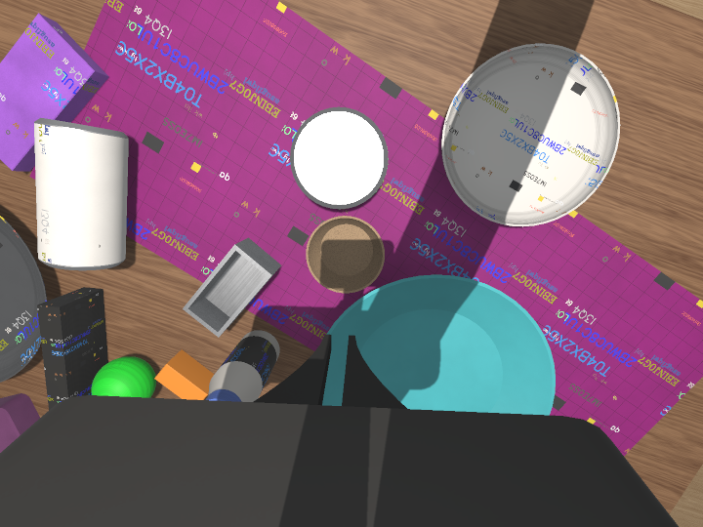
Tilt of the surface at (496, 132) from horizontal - 0 degrees
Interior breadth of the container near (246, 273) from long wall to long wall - 35 millimetres
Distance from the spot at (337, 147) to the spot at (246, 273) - 155 millimetres
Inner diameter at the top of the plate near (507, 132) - 148 millimetres
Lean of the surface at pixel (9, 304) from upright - 90 degrees
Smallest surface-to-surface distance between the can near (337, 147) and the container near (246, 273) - 74 millimetres
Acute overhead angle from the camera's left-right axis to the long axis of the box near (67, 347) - 85 degrees
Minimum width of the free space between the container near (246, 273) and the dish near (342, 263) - 32 millimetres
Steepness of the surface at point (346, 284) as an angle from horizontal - 71 degrees
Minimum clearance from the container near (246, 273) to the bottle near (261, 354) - 19 millimetres
